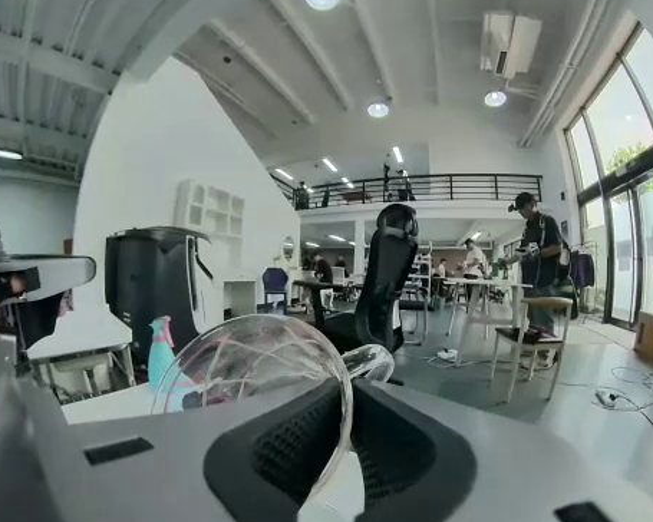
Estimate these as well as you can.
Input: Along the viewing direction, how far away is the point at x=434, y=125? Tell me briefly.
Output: Looks like 17.8ft.
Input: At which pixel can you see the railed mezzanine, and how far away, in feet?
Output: x=421, y=190, 19.2ft
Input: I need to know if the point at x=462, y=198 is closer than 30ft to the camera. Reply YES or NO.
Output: YES
